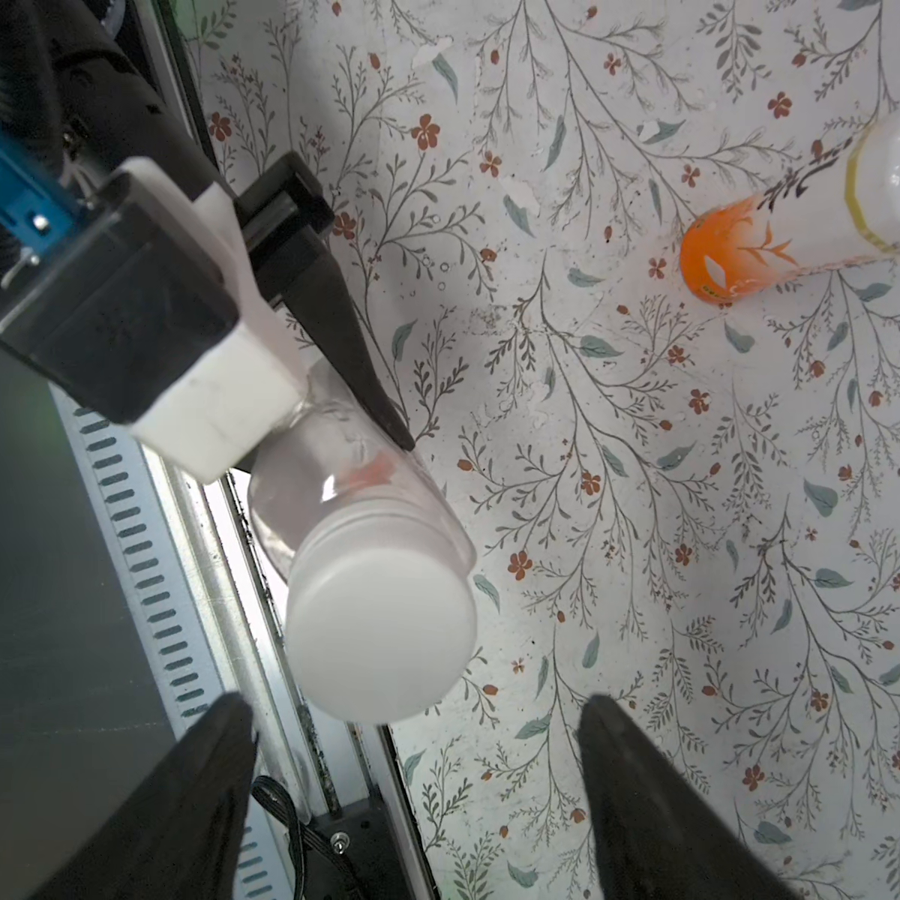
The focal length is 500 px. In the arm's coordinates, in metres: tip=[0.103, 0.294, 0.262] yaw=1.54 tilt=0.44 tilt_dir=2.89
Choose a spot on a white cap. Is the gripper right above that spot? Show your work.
White cap: at (379, 598)
Spot straight below the gripper: (414, 704)
Offset right in the picture ≈ -0.007 m
Offset up in the picture ≈ 0.023 m
Picture right, in the arm's axes = (cos(yaw), sin(yaw)) = (cos(1.54), sin(1.54)) = (0.031, 1.000)
Picture up, in the arm's axes = (-sin(yaw), cos(yaw)) = (-1.000, 0.031)
Move = offset right × picture right + offset up × picture up = -0.007 × (0.031, 1.000) + 0.023 × (-1.000, 0.031) = (-0.023, -0.006) m
Target = tip + move = (0.103, 0.294) + (-0.023, -0.006) = (0.080, 0.288) m
Length of the move = √((-0.023)² + (-0.006)²) = 0.024 m
Lined up (within 0.02 m)? 0.024 ≥ 0.02, so no
